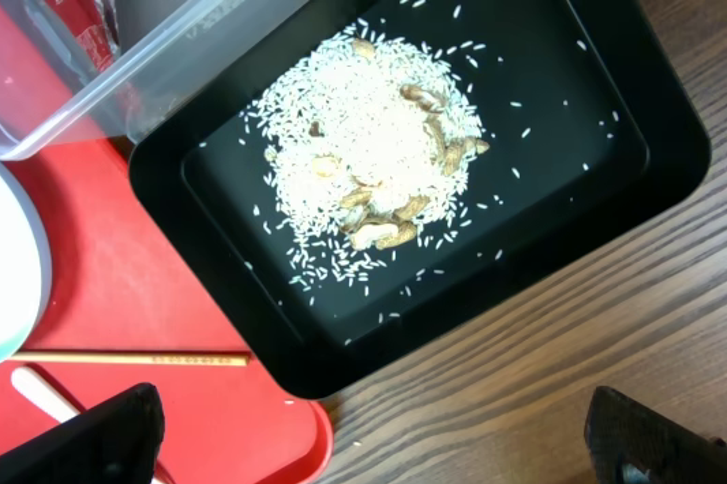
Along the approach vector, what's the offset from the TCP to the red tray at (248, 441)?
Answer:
17.0 cm.
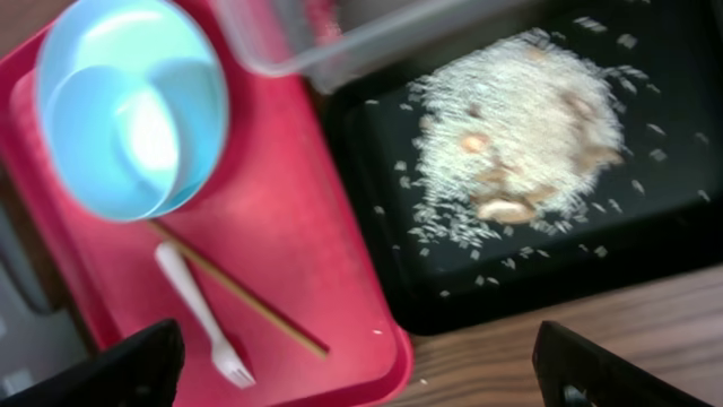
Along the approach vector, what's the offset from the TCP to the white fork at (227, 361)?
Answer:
17.4 cm.
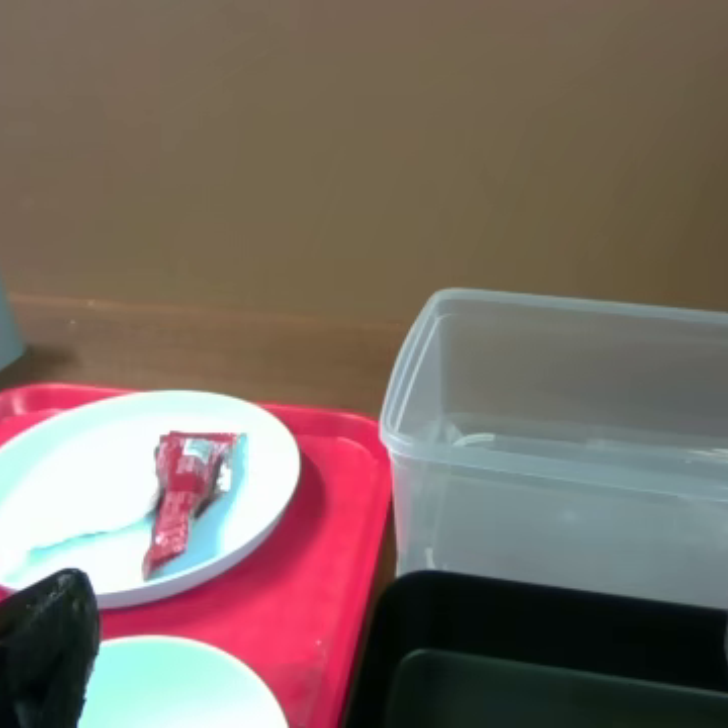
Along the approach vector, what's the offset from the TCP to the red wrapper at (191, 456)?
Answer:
26.7 cm.
